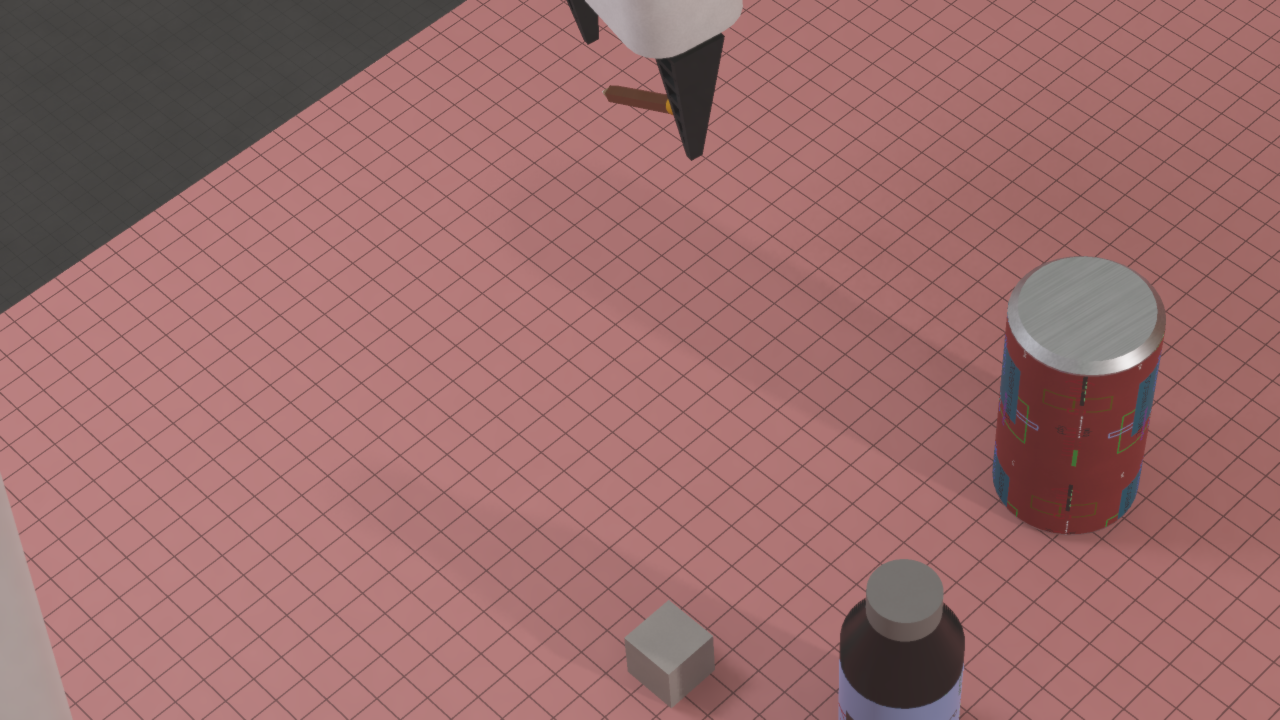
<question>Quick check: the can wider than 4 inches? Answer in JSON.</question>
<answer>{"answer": false}</answer>
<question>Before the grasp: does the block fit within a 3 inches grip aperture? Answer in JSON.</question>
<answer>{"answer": true}</answer>
